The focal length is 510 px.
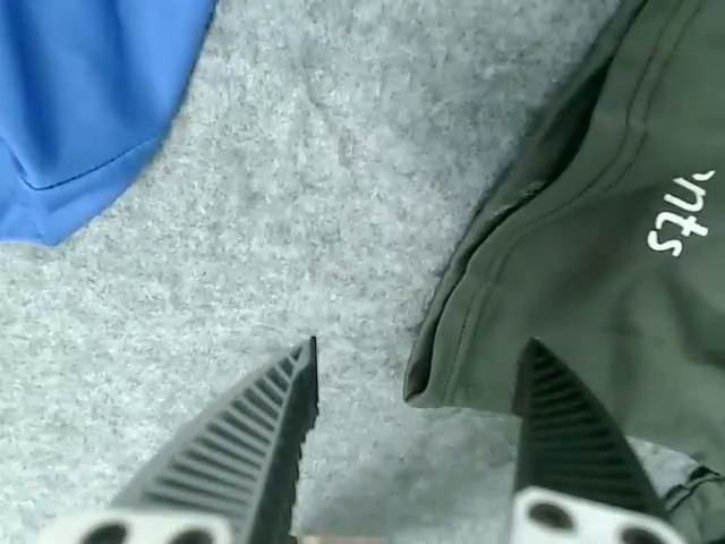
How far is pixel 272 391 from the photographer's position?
0.11 metres

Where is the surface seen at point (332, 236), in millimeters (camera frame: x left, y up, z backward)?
(8, 12, -186)

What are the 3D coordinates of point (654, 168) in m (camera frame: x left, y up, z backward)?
(-0.101, 0.034, -0.174)

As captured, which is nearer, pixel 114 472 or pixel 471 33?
pixel 471 33

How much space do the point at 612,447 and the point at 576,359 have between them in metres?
0.13

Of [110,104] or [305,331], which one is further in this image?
[305,331]

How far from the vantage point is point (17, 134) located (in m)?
0.13

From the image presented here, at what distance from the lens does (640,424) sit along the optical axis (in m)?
0.23

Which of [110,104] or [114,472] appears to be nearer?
[110,104]

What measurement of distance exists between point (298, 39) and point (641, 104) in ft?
0.36

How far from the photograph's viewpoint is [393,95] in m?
0.17

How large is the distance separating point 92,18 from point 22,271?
93 mm

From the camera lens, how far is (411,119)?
16.8 centimetres

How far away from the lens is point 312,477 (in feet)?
0.76

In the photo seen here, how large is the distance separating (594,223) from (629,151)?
0.093 feet

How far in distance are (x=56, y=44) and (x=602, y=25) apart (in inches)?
6.09

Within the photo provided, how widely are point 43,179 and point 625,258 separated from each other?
0.638 ft

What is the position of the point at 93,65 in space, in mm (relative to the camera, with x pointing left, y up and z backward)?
(70, 55, -140)

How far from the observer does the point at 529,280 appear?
0.20 m

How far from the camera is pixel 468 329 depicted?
20.0 centimetres

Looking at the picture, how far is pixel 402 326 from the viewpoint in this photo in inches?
8.06
